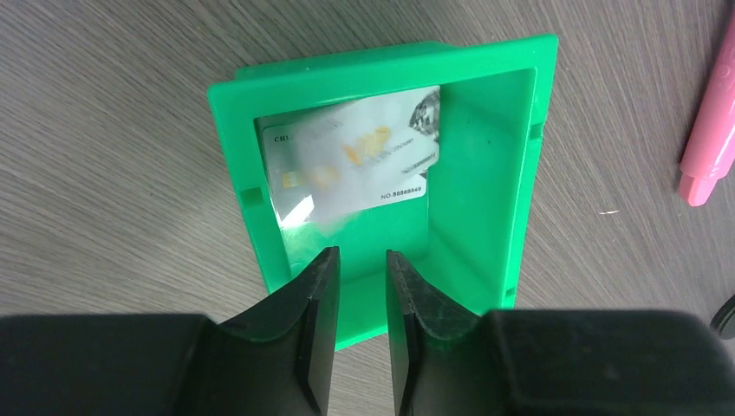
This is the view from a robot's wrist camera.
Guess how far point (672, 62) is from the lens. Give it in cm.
roughly 26.9 centimeters

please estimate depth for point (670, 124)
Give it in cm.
roughly 30.2 centimeters

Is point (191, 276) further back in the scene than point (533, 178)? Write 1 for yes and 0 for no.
1

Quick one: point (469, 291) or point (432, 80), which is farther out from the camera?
point (469, 291)

